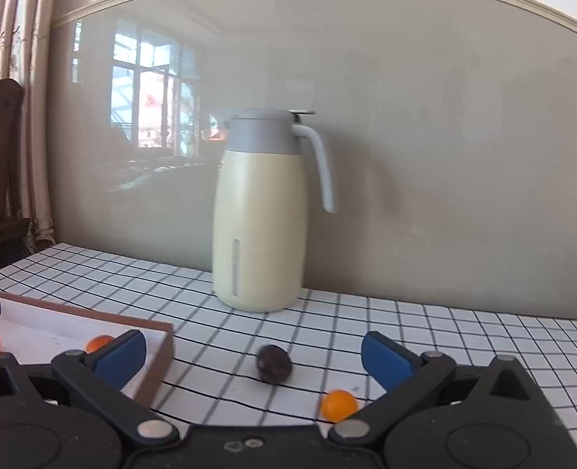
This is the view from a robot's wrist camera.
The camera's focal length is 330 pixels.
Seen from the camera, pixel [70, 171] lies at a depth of 0.64 meters.
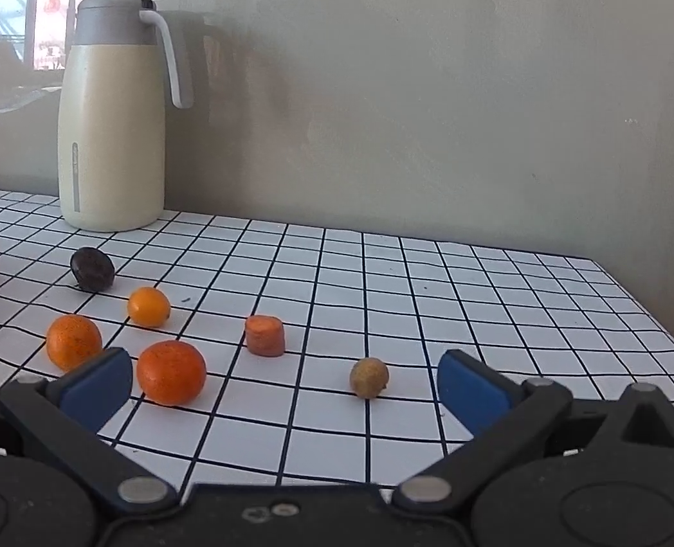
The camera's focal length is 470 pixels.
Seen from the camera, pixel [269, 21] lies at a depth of 0.54 meters.
